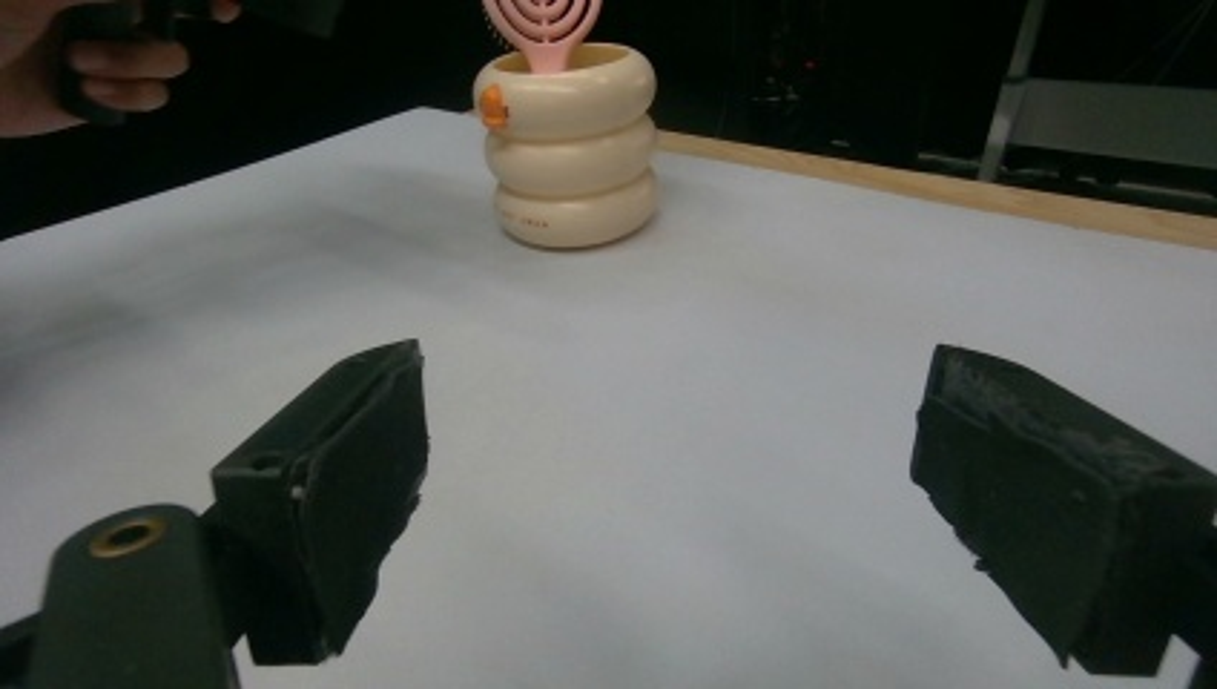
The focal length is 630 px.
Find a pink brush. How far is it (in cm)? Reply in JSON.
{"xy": [552, 41], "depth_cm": 33.9}
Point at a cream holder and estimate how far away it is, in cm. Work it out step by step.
Location: (569, 122)
Endpoints: (563, 73), (584, 244)
Size in the image = sqrt((584 - 563)^2 + (244 - 73)^2) = 172 px
Real size ≈ 9.1 cm
Distance from the camera = focal length * real size / size in the image = 630 * 9.1 / 172 = 33.3 cm
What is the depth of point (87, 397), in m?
0.288
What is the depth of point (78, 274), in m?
0.401
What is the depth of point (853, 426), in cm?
23.6
